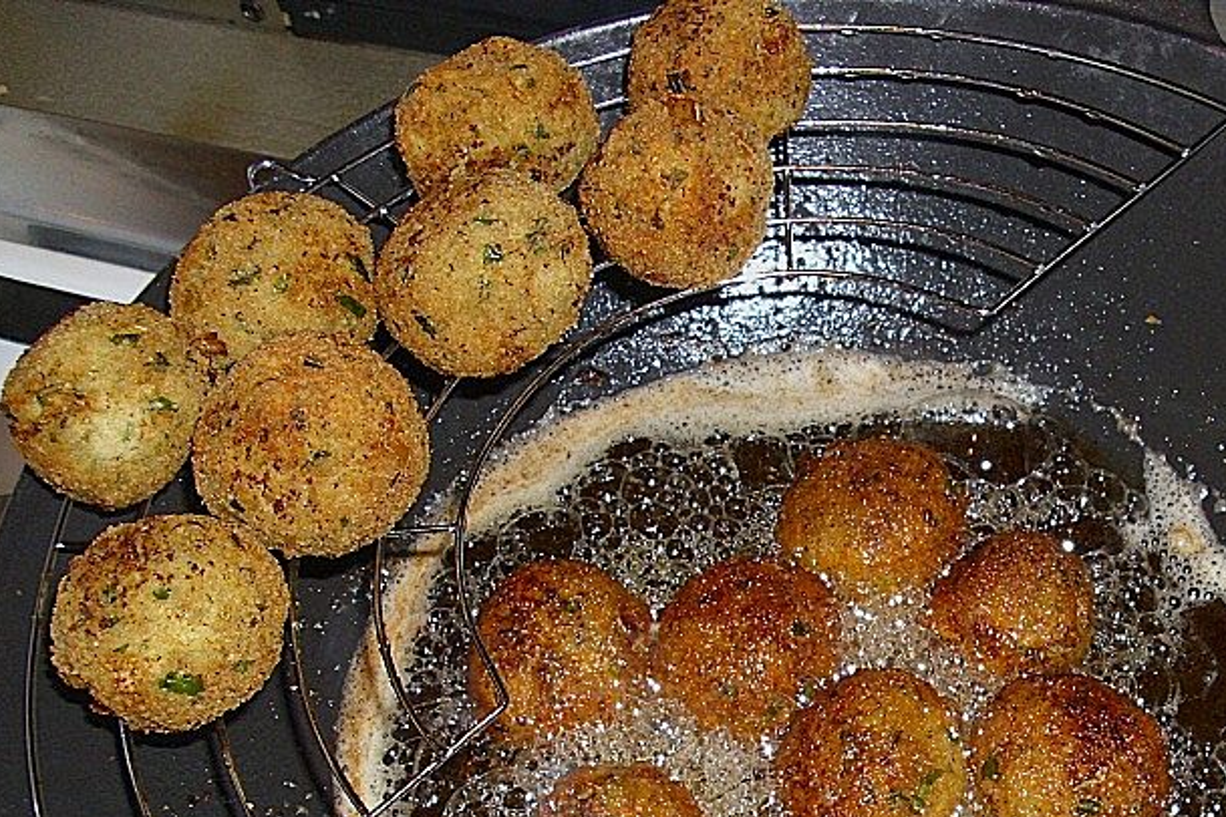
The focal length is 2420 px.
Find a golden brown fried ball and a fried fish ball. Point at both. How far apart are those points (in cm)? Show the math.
Golden brown fried ball: pixel (311, 445), depth ≈ 42.2 cm
Fried fish ball: pixel (170, 620), depth ≈ 40.9 cm
Gap in the image plane ≈ 3.7 cm
Depth gap = 42.2 − 40.9 = 1.3 cm
Distance = √(gap in the image plane² + depth gap²) = √(3.7² + 1.3²) = 3.9 cm
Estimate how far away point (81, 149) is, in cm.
53.6
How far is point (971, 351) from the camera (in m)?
0.528
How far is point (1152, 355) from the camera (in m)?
0.516
